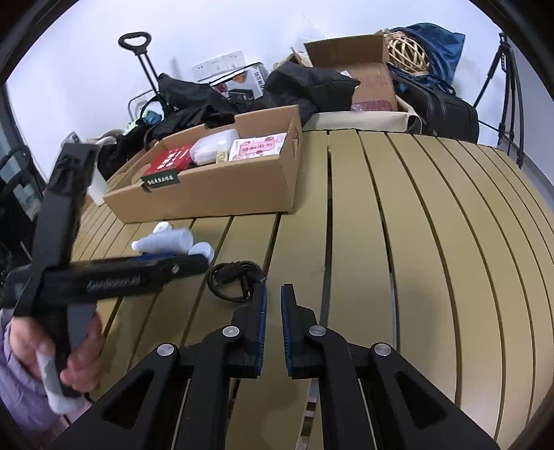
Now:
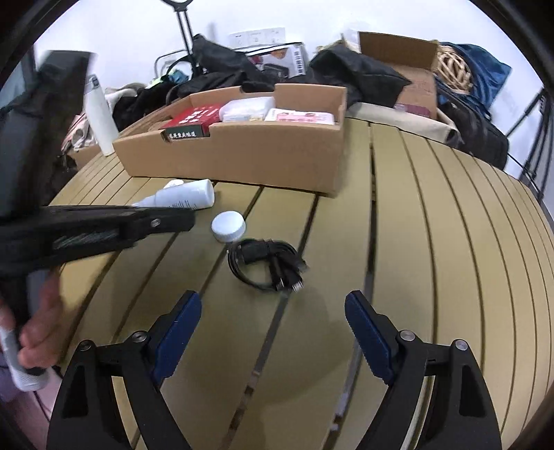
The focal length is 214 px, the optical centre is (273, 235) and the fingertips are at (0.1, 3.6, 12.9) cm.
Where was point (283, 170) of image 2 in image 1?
[245, 200]
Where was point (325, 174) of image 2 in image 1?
[282, 197]
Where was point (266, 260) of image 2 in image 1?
[238, 279]
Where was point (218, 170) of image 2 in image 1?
[195, 207]
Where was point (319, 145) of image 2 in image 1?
[273, 173]
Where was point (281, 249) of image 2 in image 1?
[246, 267]
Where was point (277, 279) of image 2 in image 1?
[246, 292]
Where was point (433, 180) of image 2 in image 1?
[391, 175]
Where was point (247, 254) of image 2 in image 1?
[222, 276]
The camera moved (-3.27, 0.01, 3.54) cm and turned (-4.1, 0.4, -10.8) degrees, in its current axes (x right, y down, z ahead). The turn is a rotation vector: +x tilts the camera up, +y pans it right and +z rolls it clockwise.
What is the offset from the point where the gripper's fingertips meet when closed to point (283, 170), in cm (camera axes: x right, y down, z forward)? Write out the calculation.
In image 1: (245, 200)
Lens distortion: small
Corrected for the turn = (245, 200) rotated by (4.1, -0.4, 10.8) degrees = (252, 179)
Disparity in x = 252 − 283 = -31 px
Pixels from centre = 252 − 273 = -21 px
Depth = (focal length × move right − pixels from centre × move ahead) / disparity = (214 × (-3.27) − (-21) × 3.54) / (-31) = (-699.78 − (-74.34)) / (-31) = -625.44 / (-31) = 20.2 cm
Right of the camera ≈ 1.0 cm
Down from the camera ≈ -6.3 cm
From the fingertips = (right, down, depth) − fingertips = (1.0, -6.3, 20.2) − (0.1, 3.6, 12.9) = (0.9, -9.9, 7.3) cm
Would closing now pinch that exact spot? no
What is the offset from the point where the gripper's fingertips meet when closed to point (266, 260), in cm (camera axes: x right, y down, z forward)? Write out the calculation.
In image 1: (238, 279)
Lens distortion: small
Corrected for the turn = (238, 279) rotated by (4.1, -0.4, 10.8) degrees = (231, 256)
Disparity in x = 231 − 266 = -35 px
Pixels from centre = 231 − 273 = -42 px
Depth = (focal length × move right − pixels from centre × move ahead) / disparity = (214 × (-3.27) − (-42) × 3.54) / (-35) = (-699.78 − (-148.68)) / (-35) = -551.1 / (-35) = 15.7 cm
Right of the camera = (x − centre x) × depth / focal length = (266 − 273) × 15.7 / 214 = -0.5 cm
Down from the camera = (y − centre y) × depth / focal length = (260 − 235) × 15.7 / 214 = 1.8 cm
From the fingertips = (right, down, depth) − fingertips = (-0.5, 1.8, 15.7) − (0.1, 3.6, 12.9) = (-0.6, -1.8, 2.8) cm
Would closing now pinch that exact spot? no
